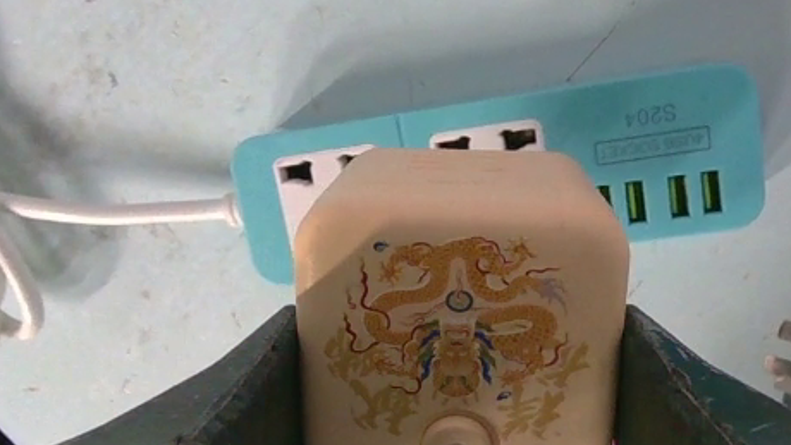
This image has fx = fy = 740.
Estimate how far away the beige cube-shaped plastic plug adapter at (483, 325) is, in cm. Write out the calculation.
Actual size ≈ 5.4 cm
Edges: (297, 319), (622, 330)
Size in pixels = √((622 − 297)² + (330 − 319)²) = 325 px
Depth = focal length × actual size / size in pixels = 740 × 5.4 / 325 = 12.3 cm
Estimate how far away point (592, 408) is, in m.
0.128
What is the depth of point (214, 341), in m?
0.280
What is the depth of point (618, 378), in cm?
13.0
